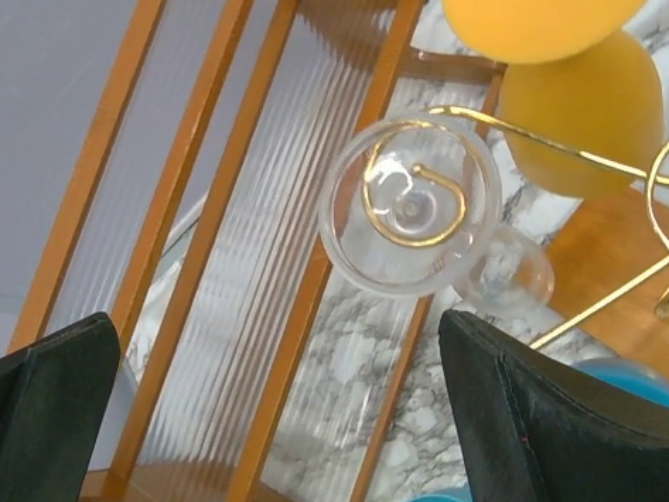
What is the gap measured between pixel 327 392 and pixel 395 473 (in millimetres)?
104

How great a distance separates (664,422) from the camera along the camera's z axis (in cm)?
7.5

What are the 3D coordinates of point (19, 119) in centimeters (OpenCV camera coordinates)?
(-29.5, -12.3, 50.0)

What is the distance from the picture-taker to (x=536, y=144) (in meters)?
0.288

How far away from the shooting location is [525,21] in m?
0.200

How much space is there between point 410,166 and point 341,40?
379 millimetres

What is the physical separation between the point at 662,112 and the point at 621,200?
7.65 inches

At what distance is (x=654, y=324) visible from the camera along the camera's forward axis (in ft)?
1.458

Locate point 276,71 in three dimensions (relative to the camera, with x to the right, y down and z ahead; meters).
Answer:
(-0.054, -0.166, 0.512)

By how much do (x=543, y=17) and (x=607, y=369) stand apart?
0.397 ft

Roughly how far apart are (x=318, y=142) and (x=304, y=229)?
0.345 ft

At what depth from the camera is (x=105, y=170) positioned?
382 mm

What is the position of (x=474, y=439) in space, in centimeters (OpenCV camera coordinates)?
(3.1, 4.2, 12.5)

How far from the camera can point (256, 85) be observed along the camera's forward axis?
504 mm

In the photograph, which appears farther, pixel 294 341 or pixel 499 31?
pixel 294 341

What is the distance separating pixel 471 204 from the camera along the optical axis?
0.647ft

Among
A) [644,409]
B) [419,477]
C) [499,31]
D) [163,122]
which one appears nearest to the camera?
[644,409]

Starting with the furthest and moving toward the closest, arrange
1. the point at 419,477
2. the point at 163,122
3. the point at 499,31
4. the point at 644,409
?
the point at 419,477 > the point at 163,122 > the point at 499,31 > the point at 644,409

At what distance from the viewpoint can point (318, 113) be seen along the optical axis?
639 millimetres

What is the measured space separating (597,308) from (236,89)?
422mm

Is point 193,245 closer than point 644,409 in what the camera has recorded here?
No

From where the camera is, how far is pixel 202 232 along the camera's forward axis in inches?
19.45

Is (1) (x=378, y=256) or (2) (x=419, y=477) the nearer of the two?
(1) (x=378, y=256)
